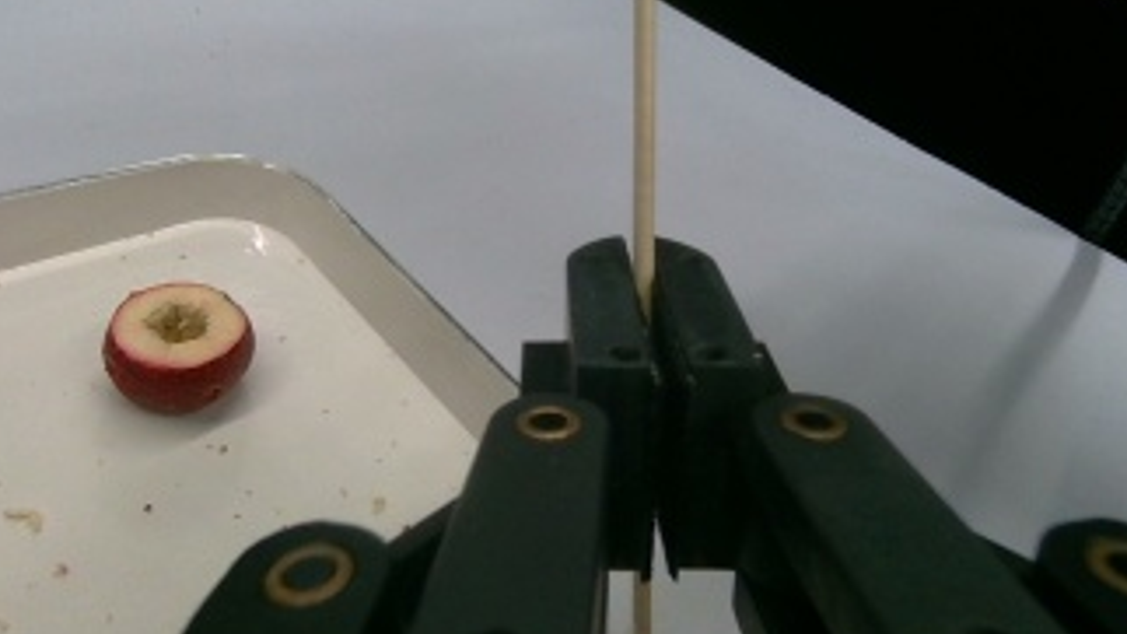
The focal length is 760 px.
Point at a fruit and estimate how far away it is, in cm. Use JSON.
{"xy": [180, 338], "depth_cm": 16.9}
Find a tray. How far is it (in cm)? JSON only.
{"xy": [40, 513], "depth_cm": 14.2}
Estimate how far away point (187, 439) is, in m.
0.162
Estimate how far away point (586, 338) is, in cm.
8.5
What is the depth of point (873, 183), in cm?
36.9
